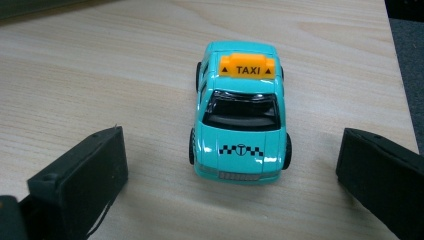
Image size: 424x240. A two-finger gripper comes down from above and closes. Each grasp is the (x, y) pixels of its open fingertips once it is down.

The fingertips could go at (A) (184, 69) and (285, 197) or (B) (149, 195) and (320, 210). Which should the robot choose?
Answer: A

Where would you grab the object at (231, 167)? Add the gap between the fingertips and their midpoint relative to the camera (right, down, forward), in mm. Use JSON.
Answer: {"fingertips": [[170, 118], [296, 117]], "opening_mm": 58, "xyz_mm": [10, -1, 101]}

